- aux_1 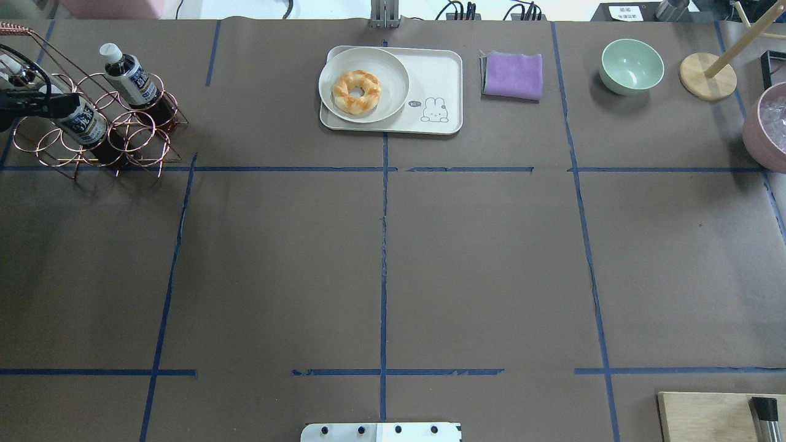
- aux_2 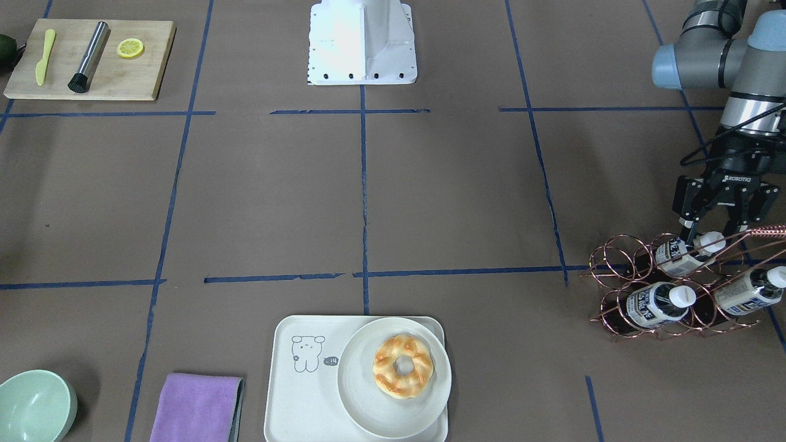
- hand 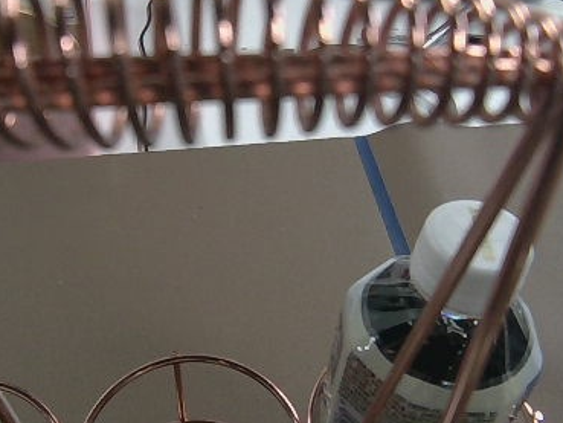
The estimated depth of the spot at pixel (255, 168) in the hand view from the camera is 52.9cm.
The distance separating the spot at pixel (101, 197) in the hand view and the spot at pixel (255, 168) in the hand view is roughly 11.5cm.
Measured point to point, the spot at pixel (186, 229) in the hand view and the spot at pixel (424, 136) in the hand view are 20.5cm apart.
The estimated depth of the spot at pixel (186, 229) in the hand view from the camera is 48.4cm.
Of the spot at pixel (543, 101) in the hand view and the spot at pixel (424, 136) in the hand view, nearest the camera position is the spot at pixel (543, 101) in the hand view.
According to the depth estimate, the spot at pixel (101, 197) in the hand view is 49.9cm from the camera.
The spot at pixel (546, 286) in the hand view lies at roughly 47.0cm from the camera.
